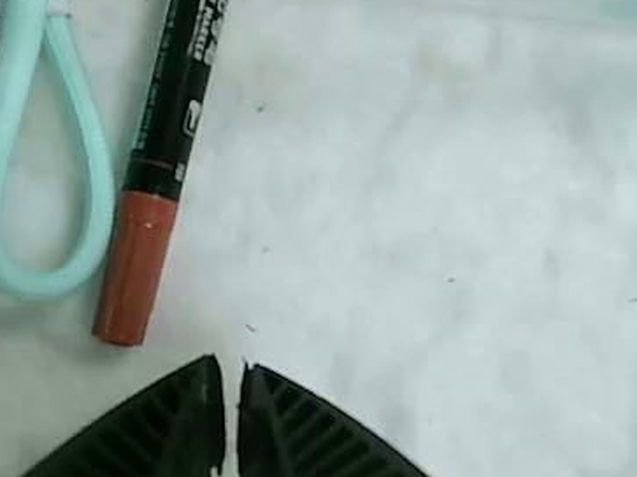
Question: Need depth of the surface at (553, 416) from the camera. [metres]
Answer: approximately 0.174 m

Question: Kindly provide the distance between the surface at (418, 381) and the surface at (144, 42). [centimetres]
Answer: approximately 9.0 cm

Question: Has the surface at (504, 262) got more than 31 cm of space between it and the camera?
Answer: no

